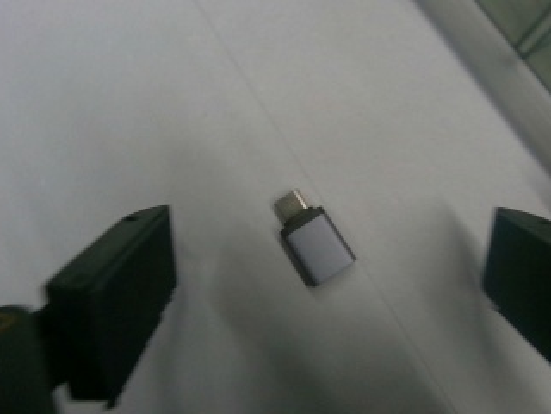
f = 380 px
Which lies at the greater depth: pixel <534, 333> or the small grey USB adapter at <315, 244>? the small grey USB adapter at <315, 244>
